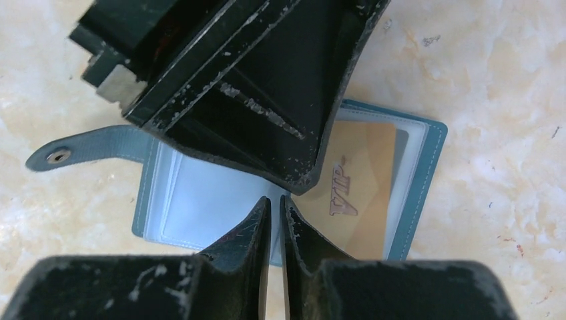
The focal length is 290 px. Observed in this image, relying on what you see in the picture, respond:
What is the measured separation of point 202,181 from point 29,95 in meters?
0.110

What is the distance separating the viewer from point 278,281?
0.174 m

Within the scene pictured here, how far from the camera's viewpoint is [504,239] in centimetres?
17.2

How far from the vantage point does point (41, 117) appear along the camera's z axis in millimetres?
163

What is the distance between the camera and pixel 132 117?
0.228 ft

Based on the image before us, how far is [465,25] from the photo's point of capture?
6.21 inches

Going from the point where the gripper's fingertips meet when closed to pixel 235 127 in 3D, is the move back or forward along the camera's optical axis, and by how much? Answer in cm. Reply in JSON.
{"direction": "back", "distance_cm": 5.4}

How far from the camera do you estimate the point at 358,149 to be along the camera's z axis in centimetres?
15.4

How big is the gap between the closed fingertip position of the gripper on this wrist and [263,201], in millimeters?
16

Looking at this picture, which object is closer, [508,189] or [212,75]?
[212,75]

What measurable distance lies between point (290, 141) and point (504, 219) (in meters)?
0.151

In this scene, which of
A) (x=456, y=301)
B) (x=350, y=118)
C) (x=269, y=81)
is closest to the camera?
(x=456, y=301)

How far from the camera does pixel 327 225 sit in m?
0.159

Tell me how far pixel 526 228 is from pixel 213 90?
198 mm

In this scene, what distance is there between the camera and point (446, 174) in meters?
0.167

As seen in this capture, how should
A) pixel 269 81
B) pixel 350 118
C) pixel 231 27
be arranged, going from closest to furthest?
pixel 231 27 → pixel 269 81 → pixel 350 118

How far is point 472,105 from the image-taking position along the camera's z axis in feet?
0.534

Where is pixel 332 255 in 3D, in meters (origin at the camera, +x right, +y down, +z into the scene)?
(0.013, 0.025, 0.077)

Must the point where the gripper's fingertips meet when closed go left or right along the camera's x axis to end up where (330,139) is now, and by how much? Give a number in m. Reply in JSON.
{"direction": "right", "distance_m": 0.029}

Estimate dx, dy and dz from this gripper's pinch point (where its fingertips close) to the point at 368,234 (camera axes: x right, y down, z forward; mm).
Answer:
(51, 20, 11)

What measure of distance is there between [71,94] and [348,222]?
17.2 centimetres

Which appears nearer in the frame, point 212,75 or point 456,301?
point 456,301

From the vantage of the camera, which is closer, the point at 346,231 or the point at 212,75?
the point at 212,75

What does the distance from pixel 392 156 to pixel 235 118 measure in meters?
0.098

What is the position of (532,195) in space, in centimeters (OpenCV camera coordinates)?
(14.8, 2.0, 16.9)

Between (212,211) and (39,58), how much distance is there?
0.422 ft

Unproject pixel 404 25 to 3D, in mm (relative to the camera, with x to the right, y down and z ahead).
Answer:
(67, -75, 158)
